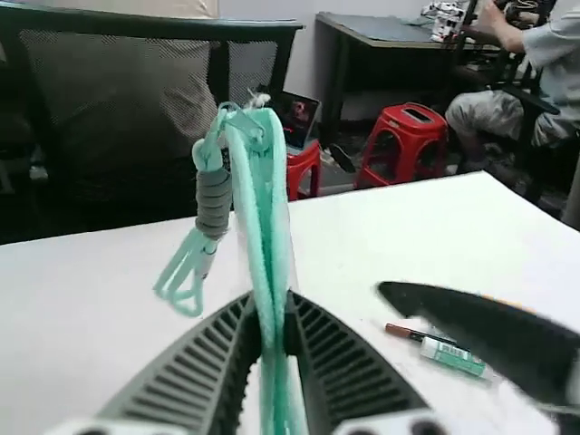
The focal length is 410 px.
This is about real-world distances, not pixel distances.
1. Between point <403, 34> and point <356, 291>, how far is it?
193.4 cm
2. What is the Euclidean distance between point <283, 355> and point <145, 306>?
35.9 cm
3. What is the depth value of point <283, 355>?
12.1 cm
